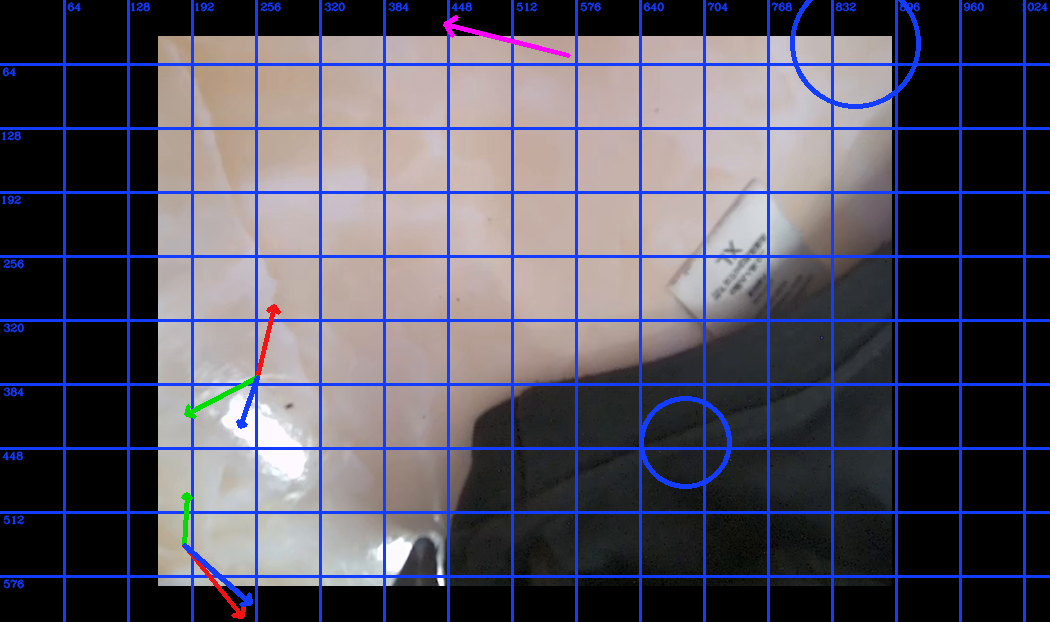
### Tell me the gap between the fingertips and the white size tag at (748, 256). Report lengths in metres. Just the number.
0.090

